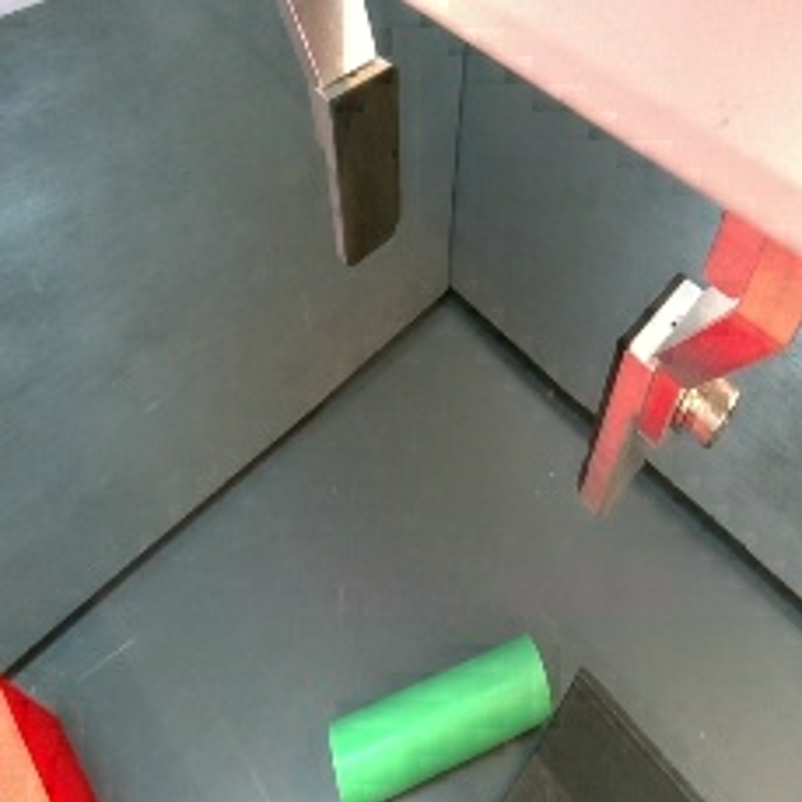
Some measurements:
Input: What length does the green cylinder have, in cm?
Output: ~10.0 centimetres.
